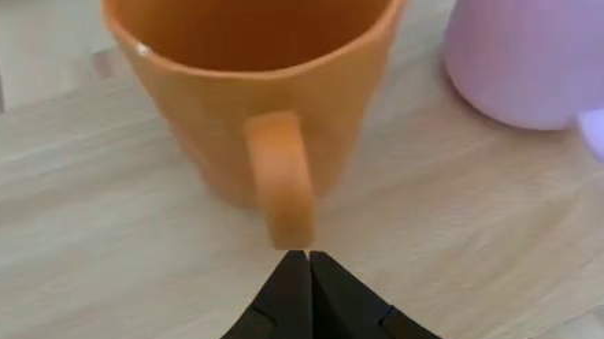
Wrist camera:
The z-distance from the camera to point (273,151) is 0.115 m.
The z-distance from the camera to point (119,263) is 0.188 m.
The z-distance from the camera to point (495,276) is 0.187 m.
